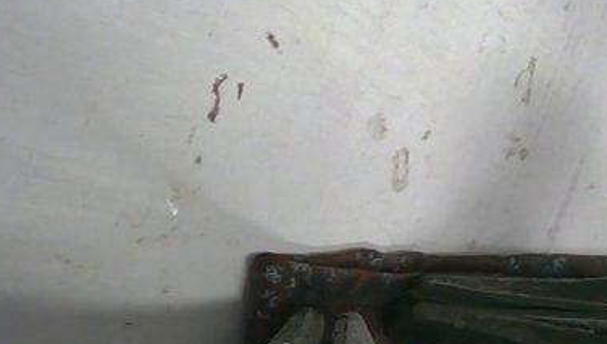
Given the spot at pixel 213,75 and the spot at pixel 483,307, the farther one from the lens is the spot at pixel 483,307.
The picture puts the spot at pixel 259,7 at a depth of 13.3 centimetres.
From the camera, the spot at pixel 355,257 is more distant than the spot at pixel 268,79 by 3.4 centimetres.
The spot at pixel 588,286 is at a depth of 17.4 centimetres.
